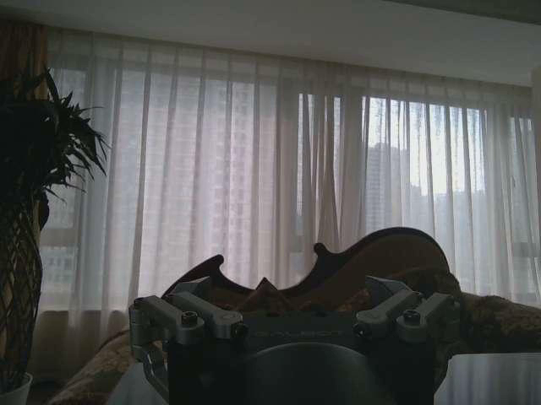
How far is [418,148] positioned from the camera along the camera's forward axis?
8.757 ft

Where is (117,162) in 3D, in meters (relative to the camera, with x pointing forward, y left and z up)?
(2.240, 1.039, 0.296)

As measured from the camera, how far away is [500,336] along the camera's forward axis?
4.505 ft

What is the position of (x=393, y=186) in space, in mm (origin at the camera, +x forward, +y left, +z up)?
(2604, -960, 151)

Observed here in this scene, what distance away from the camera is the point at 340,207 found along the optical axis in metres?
2.509

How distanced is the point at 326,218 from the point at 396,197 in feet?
2.028

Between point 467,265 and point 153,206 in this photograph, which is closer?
point 153,206

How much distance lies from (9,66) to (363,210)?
2542mm

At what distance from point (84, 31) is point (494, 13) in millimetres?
2504

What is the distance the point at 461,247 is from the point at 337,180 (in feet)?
3.807

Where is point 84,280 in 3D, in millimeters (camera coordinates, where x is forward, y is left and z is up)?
(2146, 1214, -487)

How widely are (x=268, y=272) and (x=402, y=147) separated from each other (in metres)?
1.458

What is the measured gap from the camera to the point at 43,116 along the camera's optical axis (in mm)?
1413

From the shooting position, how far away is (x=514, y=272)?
106.65 inches

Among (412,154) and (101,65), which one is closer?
(101,65)

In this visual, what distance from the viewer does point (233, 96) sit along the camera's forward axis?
7.940 feet

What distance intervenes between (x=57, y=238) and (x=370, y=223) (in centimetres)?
220.3

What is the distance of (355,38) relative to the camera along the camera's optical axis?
205.4 cm

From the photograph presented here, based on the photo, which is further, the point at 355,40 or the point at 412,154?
the point at 412,154

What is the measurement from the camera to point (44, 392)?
201.8 centimetres

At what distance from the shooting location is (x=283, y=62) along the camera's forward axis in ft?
8.230
